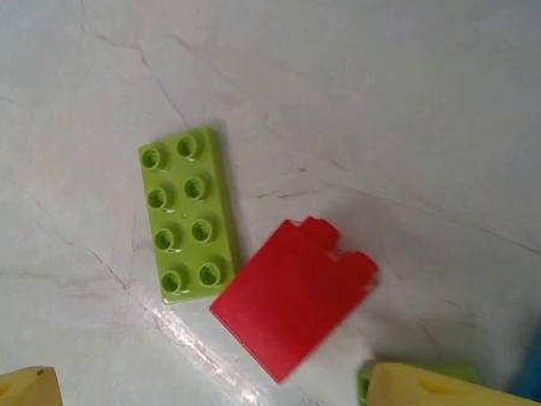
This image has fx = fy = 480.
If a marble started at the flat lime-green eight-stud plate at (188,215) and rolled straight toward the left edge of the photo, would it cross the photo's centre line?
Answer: no
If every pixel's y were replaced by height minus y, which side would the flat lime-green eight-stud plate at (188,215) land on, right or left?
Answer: left
